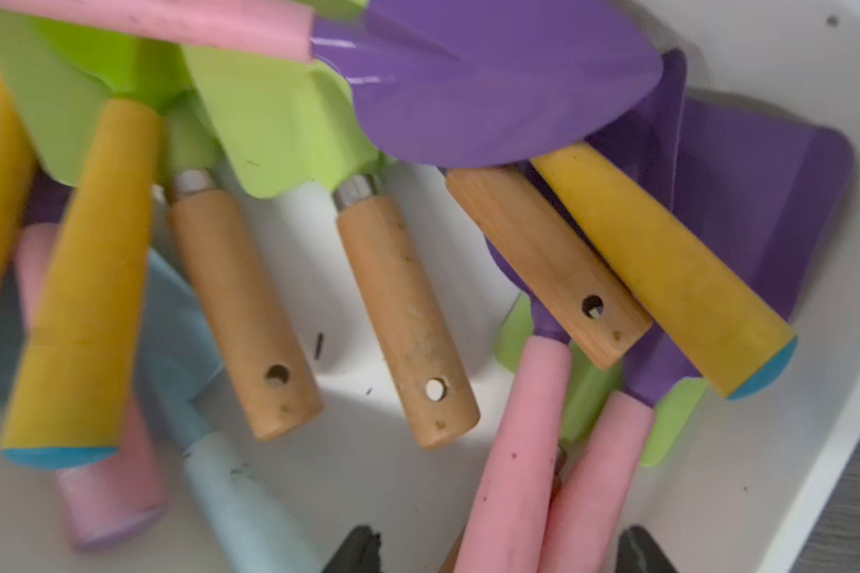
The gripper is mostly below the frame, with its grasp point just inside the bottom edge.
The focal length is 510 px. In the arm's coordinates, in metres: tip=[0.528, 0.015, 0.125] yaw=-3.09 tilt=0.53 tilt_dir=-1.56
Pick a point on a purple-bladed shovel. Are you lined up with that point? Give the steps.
Purple-bladed shovel: pixel (500, 58)
Spot straight below the gripper: (506, 448)
Gap right in the image ≈ -0.002 m
Gap up in the image ≈ 0.109 m
Image right, in the arm's axes = (cos(yaw), sin(yaw)) = (cos(-3.09), sin(-3.09)) = (-0.999, -0.052)
Image up, in the arm's axes = (-sin(yaw), cos(yaw)) = (0.052, -0.999)
Move = gap right × image right + gap up × image up = -0.002 × (-0.999, -0.052) + 0.109 × (0.052, -0.999) = (0.008, -0.109) m
Goal = tip + move = (0.528, 0.015) + (0.008, -0.109) = (0.536, -0.094) m
Distance to move = √(0.008² + (-0.109)²) = 0.109 m
Lined up (within 0.02 m)? 0.109 ≥ 0.02, so no
